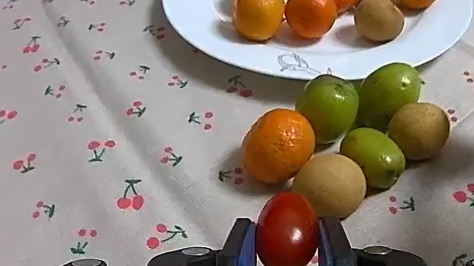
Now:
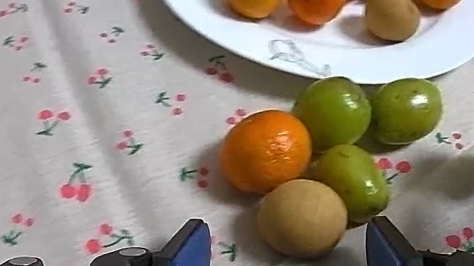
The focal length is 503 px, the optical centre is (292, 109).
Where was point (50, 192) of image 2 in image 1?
[108, 206]
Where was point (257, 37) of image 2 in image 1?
[266, 55]
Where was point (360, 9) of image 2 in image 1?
[350, 19]
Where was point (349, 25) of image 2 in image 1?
[345, 34]
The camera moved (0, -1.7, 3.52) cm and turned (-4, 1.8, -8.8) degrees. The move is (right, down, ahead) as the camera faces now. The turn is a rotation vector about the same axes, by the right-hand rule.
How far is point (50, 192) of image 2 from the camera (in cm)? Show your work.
Match in image 1: (108, 206)
Lens distortion: too large to triangulate
Depth by eye ≈ 17.9 cm
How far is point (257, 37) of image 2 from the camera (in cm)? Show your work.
Match in image 1: (266, 55)
Lens distortion: small
Without the rotation = (266, 55) rotated by (4, -1.8, 8.8) degrees = (261, 15)
Parallax in y = 15 − 37 = -22 px
Pixels from centre = 15 − 109 = -94 px
Depth = (focal length × move down − pixels from centre × move ahead) ÷ parallax = (503 × (-1.7) − (-94) × 3.52) ÷ (-22) = (-855.1 − (-330.88)) ÷ (-22) = -524.22 ÷ (-22) = 23.8 cm
